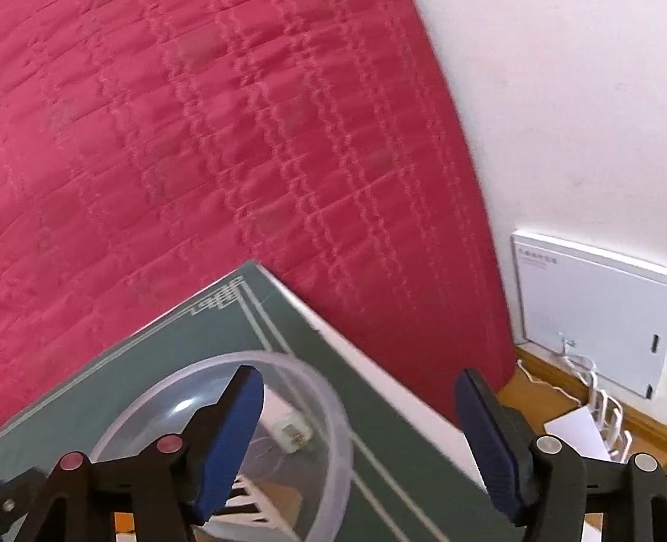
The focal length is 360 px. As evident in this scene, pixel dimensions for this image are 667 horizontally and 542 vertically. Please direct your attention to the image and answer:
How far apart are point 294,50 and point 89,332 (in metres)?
0.560

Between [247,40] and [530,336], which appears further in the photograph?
[530,336]

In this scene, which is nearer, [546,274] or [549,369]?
[546,274]

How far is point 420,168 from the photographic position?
0.655 metres

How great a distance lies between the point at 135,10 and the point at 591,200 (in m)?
0.841

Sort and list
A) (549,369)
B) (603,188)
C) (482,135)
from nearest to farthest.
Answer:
(603,188) → (482,135) → (549,369)

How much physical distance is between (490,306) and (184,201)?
72.1 centimetres

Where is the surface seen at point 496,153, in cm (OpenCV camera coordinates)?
(33.6, -24.7, 66.8)

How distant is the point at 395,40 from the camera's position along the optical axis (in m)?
0.574

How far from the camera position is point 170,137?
1.540 feet

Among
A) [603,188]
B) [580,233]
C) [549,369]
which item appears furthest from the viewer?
[549,369]

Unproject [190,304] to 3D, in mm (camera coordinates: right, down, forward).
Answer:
(-213, 48, 505)

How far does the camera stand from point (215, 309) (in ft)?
1.474

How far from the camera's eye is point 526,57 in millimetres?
483

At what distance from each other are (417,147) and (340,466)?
608mm

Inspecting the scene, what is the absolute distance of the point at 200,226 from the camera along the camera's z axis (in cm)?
52.2

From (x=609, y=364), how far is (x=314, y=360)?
0.721 meters

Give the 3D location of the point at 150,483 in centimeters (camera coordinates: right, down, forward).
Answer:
(-4.0, 4.4, 5.9)

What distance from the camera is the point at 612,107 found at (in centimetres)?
39.8

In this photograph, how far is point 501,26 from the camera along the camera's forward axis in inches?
18.96

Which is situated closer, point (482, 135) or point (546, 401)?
point (482, 135)

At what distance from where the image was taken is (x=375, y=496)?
0.166 metres

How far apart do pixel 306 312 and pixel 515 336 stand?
78.5cm
